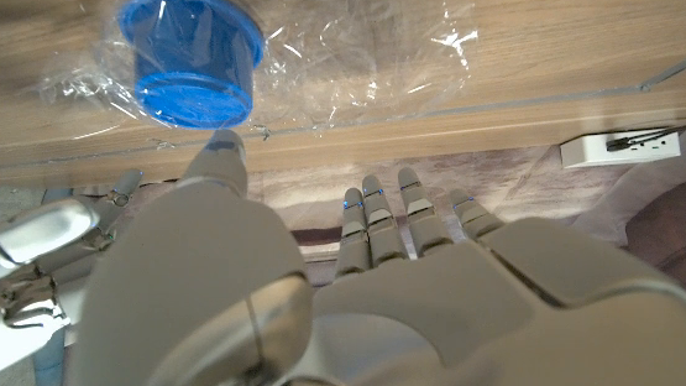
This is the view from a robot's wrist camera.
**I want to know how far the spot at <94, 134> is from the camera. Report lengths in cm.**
35.7 centimetres

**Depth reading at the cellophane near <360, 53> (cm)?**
21.4 centimetres

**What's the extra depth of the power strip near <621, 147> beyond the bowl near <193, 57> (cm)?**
31.8 centimetres

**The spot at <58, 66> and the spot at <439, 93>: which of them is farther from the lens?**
the spot at <439, 93>

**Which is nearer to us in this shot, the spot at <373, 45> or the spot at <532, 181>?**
the spot at <373, 45>

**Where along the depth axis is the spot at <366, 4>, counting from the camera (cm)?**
16.4 centimetres

